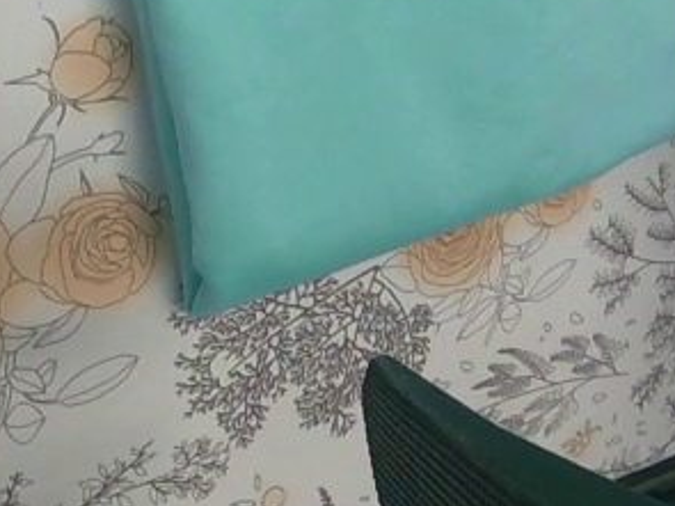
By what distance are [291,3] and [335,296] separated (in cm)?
8.0

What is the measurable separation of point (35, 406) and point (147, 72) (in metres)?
0.076

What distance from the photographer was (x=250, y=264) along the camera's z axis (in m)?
0.194

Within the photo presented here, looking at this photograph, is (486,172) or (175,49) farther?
(486,172)

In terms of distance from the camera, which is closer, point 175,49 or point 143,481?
point 175,49

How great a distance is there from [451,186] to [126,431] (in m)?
0.096

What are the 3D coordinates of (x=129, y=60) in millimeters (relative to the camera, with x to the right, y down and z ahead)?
(-43, -40, 182)

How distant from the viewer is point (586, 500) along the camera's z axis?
90 millimetres

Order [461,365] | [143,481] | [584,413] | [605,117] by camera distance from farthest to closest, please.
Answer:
[584,413], [461,365], [605,117], [143,481]

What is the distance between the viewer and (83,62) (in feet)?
0.576

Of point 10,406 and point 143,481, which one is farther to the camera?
point 143,481

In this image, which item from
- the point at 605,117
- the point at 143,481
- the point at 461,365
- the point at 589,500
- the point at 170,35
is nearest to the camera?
the point at 589,500

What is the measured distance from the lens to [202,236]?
185mm

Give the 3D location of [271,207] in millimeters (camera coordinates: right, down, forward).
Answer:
(-14, -10, 192)

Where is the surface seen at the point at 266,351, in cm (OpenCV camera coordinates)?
(-1.8, 2.5, 22.5)

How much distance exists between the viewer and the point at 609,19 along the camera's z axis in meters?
0.243

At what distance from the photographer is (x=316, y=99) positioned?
19.4 cm

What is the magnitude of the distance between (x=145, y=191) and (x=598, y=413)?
0.645 feet

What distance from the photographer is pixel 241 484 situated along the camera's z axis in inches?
9.10

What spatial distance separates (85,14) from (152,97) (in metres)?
0.021

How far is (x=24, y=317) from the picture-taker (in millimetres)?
181

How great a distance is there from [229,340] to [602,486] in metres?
0.132

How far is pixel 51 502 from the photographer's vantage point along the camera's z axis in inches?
7.74
